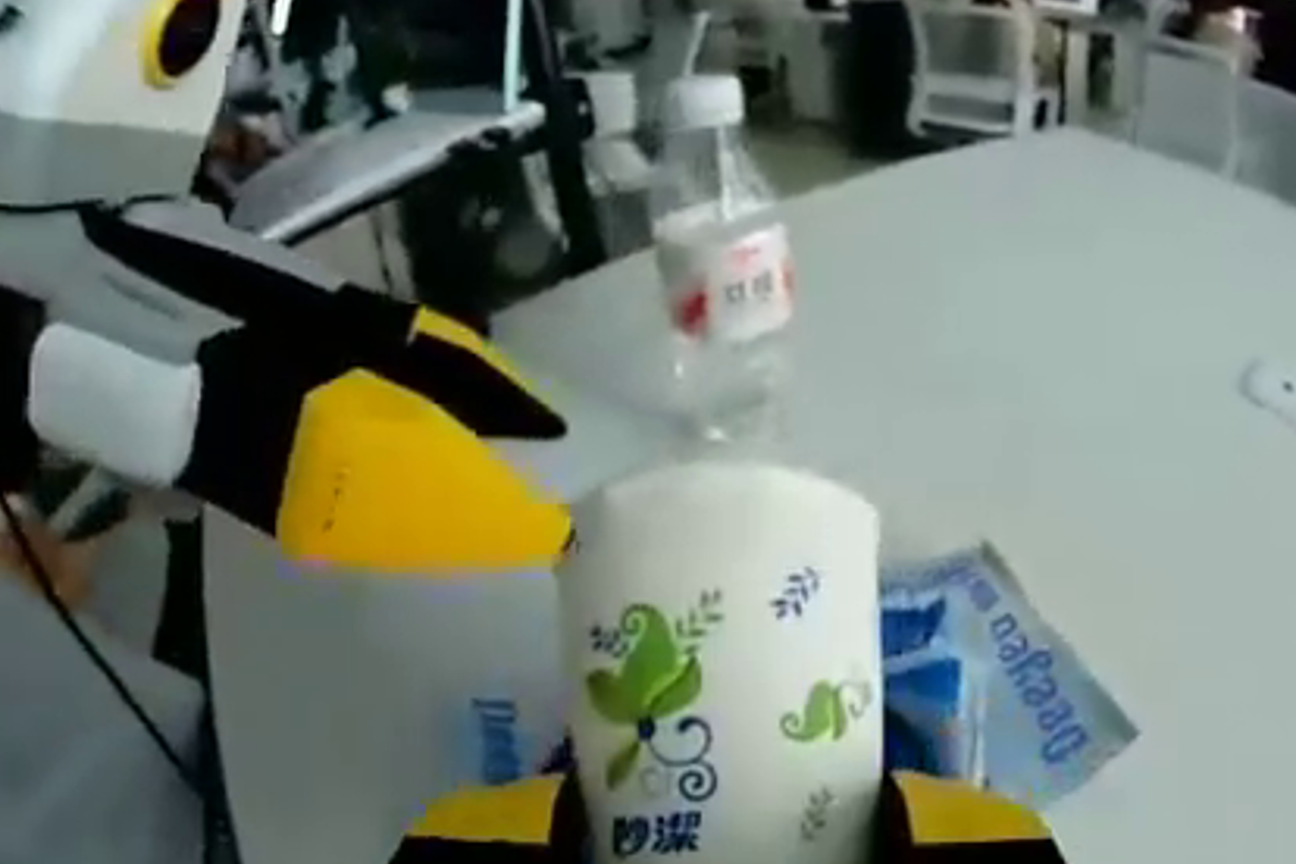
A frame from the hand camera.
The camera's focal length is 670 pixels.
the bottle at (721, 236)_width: 5.7 cm
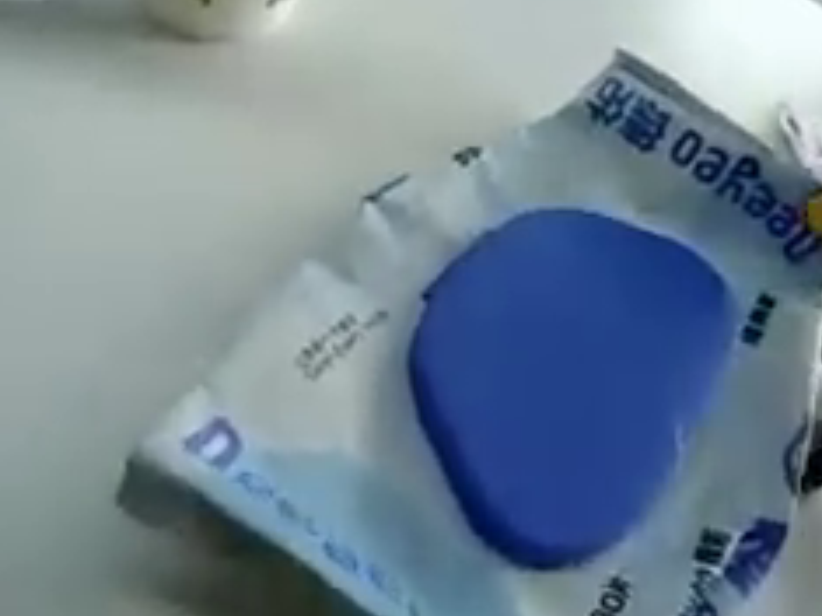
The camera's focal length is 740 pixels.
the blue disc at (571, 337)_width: 7.0 cm
